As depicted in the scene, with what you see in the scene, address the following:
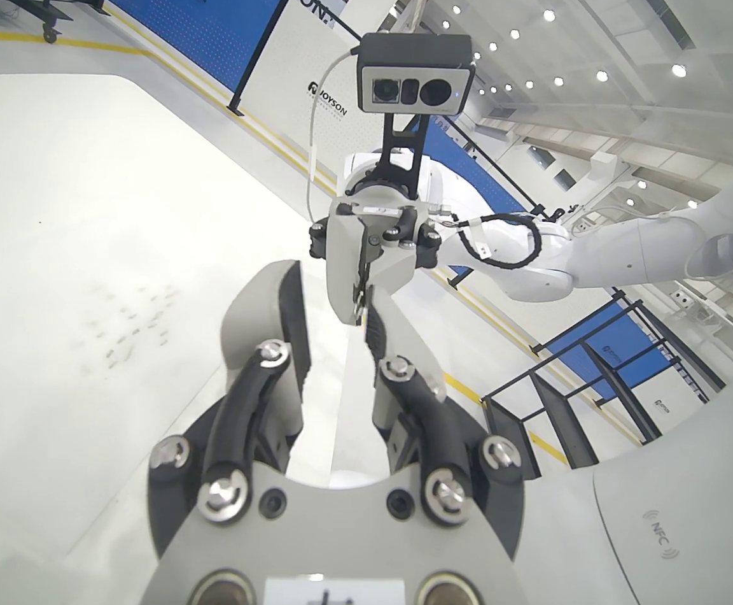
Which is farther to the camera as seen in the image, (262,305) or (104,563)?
(104,563)

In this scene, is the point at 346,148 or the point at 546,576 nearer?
the point at 546,576

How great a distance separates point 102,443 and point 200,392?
0.081 m

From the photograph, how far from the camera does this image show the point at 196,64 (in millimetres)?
2476

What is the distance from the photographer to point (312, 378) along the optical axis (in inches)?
14.84

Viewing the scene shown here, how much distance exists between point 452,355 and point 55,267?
2527 mm

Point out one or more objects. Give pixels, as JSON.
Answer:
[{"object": "key", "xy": [359, 303]}]

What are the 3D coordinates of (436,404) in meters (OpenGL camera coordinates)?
(0.019, -0.028, -0.085)

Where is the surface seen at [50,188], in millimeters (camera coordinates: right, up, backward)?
(-325, 117, -268)

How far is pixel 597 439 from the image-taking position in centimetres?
365.8

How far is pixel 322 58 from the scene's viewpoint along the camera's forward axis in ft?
8.042

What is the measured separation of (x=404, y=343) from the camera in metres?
0.102

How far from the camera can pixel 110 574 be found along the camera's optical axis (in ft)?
0.511

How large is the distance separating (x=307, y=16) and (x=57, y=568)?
328.3 cm

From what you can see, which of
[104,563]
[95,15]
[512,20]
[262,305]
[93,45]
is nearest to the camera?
[262,305]

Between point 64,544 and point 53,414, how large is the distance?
8.0 centimetres

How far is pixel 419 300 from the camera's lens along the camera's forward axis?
2.816 meters

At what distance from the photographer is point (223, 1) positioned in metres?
2.202
